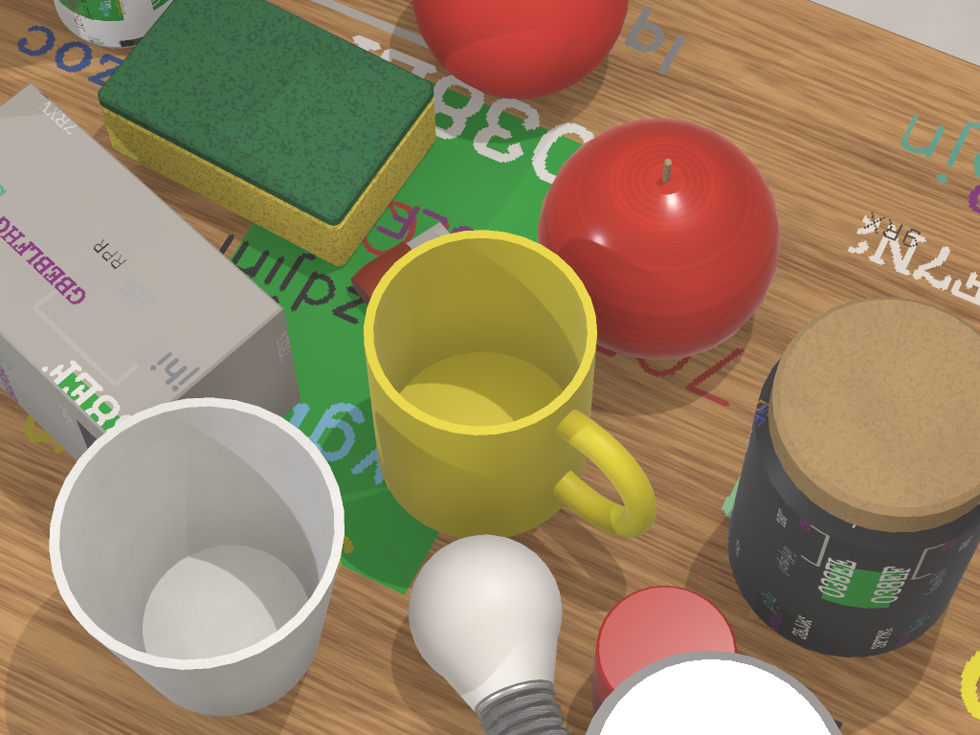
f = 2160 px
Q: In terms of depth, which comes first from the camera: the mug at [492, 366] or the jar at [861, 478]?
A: the jar
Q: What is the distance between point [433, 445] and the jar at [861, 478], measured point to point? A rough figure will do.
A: 135 mm
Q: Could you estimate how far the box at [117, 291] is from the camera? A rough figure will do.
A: 690 mm
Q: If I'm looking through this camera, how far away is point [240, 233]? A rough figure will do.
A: 778 mm
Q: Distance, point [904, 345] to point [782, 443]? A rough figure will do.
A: 48 mm
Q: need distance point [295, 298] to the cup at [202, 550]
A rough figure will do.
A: 102 mm
